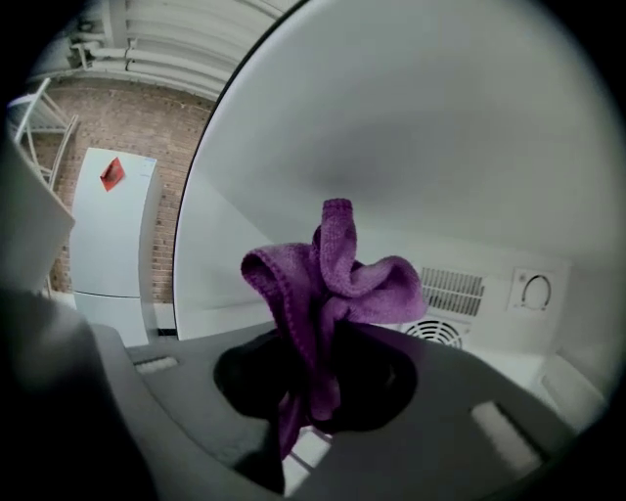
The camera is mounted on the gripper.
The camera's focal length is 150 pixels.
The crumpled purple cloth at column 329, row 285 and the spot at pixel column 329, row 267: distance in inches? Digits only.
0.4
Between the spot at pixel column 394, row 338 and the spot at pixel column 328, row 288, what's closest to the camera?
spot at pixel column 394, row 338
Depth to the crumpled purple cloth at column 329, row 285, please. Give it in inches. Digits only.
3.3
depth of the spot at pixel column 316, row 345
Give it in inches. Digits only.
3.1
distance camera the spot at pixel column 329, row 267
Give it in inches. Digits only.
3.3
